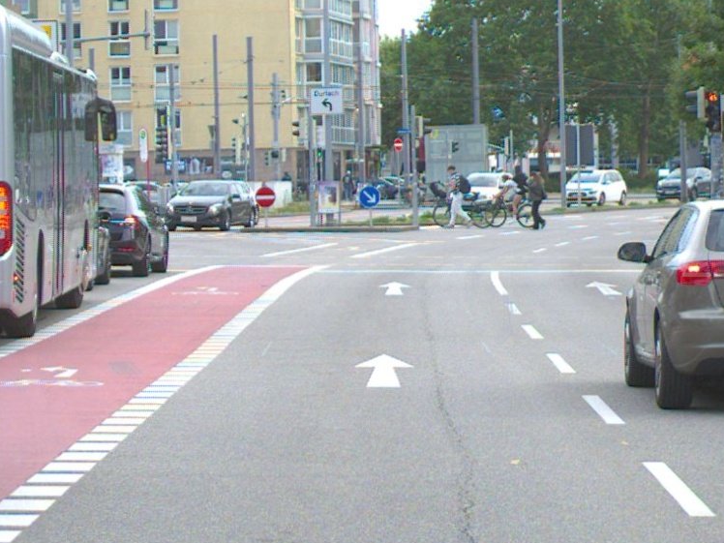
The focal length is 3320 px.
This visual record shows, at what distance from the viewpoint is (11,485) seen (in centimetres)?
1642

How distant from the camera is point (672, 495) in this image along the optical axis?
1613 centimetres

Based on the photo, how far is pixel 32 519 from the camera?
49.0ft

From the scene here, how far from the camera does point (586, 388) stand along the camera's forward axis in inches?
972

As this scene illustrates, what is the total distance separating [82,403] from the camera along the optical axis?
74.1ft

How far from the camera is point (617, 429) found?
20.5 meters
